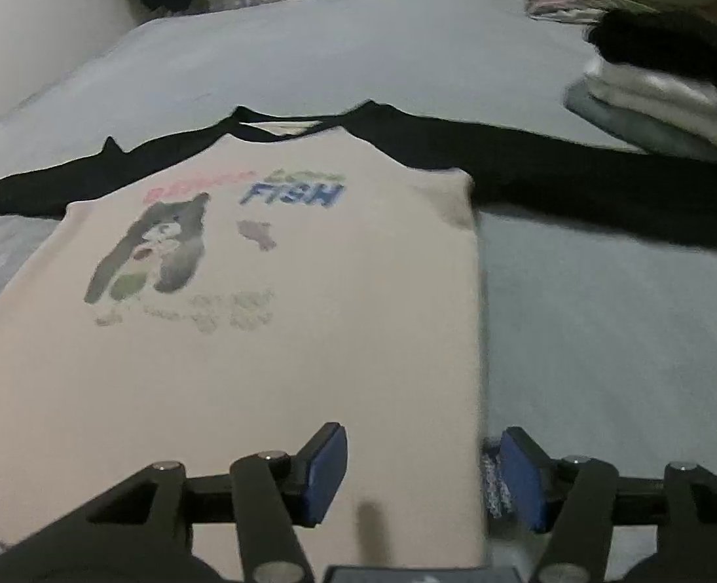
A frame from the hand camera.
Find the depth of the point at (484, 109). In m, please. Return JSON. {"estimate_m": 0.440}
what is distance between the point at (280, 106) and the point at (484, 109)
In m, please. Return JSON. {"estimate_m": 0.230}
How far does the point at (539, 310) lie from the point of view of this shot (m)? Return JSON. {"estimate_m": 0.230}
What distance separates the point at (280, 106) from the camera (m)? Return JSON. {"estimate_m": 0.526}
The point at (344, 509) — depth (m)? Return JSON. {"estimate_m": 0.168}
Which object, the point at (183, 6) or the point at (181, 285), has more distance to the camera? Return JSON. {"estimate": "point at (183, 6)"}
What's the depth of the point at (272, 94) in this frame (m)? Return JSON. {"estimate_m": 0.571}
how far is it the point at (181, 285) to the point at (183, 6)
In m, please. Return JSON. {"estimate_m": 2.517}
